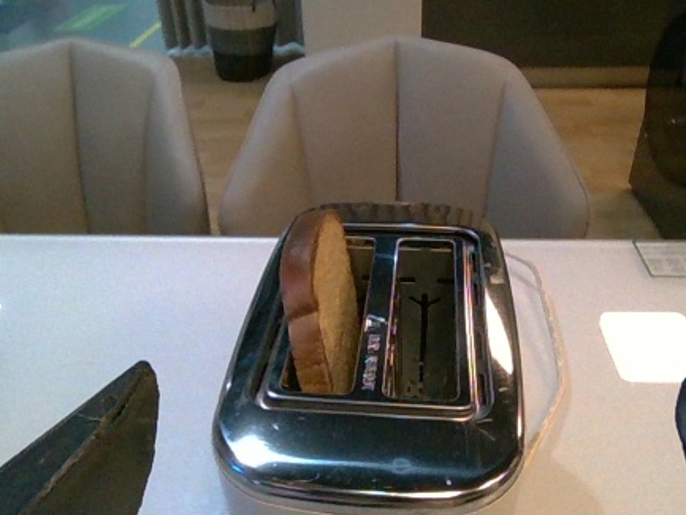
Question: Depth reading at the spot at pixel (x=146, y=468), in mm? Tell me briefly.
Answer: 99 mm or so.

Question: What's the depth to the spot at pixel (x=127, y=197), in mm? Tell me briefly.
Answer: 974 mm from the camera.

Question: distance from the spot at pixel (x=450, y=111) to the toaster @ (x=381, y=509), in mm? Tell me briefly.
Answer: 719 mm

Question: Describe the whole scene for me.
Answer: A shiny metal-topped toaster sits on a white table, with a slice of bread standing in its left slot and the right slot empty. Two light-coloured padded chairs are behind the table, and a dark gripper finger pokes in at the lower left. Further back there's a wood-look floor and a striped basket or bin.

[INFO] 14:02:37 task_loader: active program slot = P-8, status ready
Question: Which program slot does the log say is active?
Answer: Program slot P-8.

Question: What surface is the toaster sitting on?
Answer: It's on a smooth white tabletop.

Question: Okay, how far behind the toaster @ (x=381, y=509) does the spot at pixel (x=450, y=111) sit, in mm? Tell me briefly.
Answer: Depth difference is 631 mm.

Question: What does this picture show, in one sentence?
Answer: A two-slot toaster on a white table with one slice of bread in it, seen from a gripper's camera with chairs behind.

